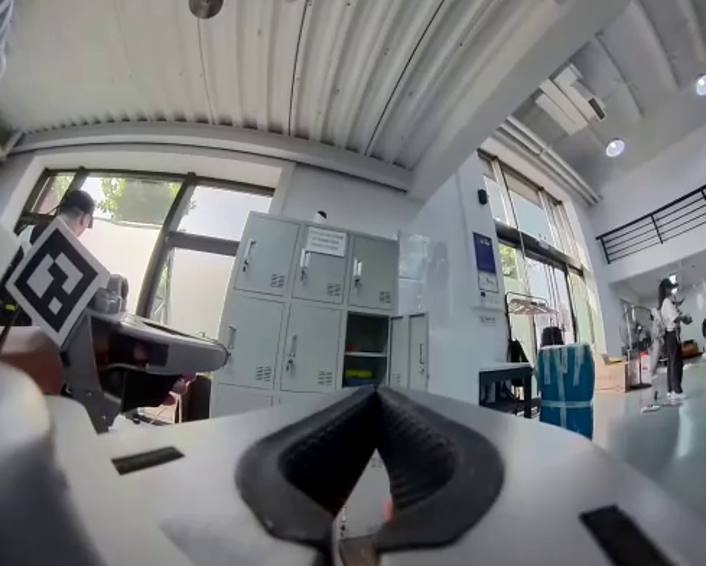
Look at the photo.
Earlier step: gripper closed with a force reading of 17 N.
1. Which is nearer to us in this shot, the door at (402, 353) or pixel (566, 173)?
door at (402, 353)
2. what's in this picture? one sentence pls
A wide-angle gripper view of a bright indoor space with grey metal lockers, large windows, a blue wrapped object on the floor and a couple of people in the background.
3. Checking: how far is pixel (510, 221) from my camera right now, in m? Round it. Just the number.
2.9
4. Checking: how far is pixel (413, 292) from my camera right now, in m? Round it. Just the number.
1.3
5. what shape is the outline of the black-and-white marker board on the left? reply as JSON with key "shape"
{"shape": "square"}
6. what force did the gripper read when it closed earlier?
17 N
